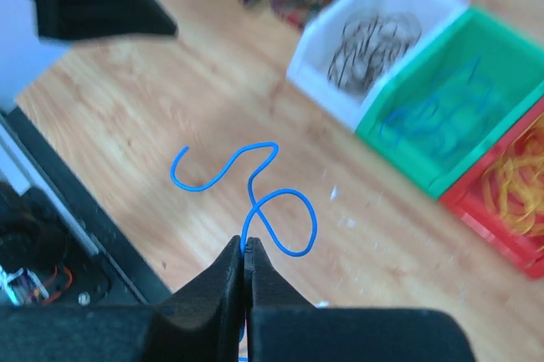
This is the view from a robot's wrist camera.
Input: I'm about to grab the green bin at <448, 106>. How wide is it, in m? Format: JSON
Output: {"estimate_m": 0.122}
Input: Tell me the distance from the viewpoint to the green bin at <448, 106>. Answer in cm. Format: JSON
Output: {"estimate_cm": 44.9}
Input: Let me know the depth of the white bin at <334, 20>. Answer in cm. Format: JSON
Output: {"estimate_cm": 43.6}
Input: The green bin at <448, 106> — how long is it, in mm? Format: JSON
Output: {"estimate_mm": 185}
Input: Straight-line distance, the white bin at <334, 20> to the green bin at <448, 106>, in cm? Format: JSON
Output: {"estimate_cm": 17.8}
